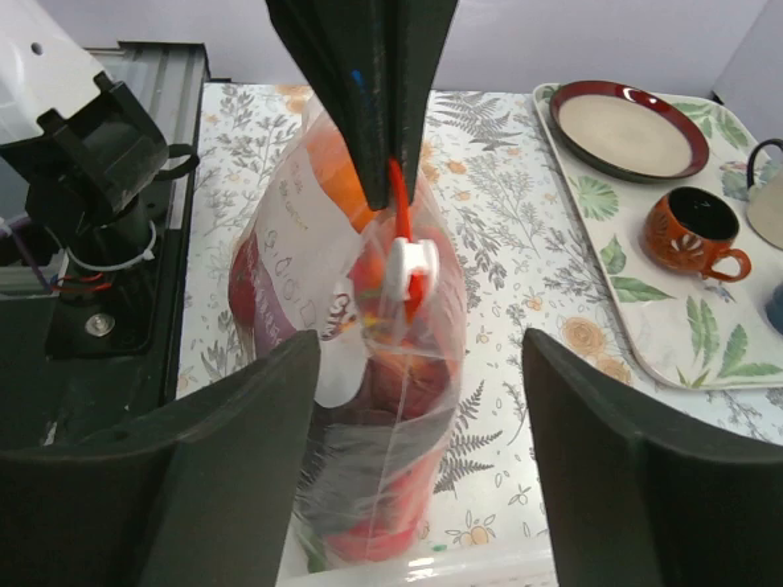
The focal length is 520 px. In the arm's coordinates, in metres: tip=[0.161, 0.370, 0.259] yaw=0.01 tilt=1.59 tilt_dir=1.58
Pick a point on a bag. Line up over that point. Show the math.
Bag: pixel (312, 249)
Going straight down, the gripper lands at: (410, 372)
Error right in the picture: about -0.038 m
Error up in the picture: about 0.057 m
Picture right, in the arm's axes = (cos(yaw), sin(yaw)) = (cos(0.01), sin(0.01)) = (1.000, 0.010)
Picture up, in the arm's axes = (-sin(yaw), cos(yaw)) = (-0.010, 1.000)
Move = error right * picture right + error up * picture up = -0.038 * (1.000, 0.010) + 0.057 * (-0.010, 1.000) = (-0.039, 0.057) m
Target = tip + move = (0.161, 0.370) + (-0.039, 0.057) = (0.122, 0.427) m
Length of the move = sqrt((-0.039)^2 + 0.057^2) = 0.069 m
Lined up already (within 0.02 m)? 0.069 >= 0.02, so no
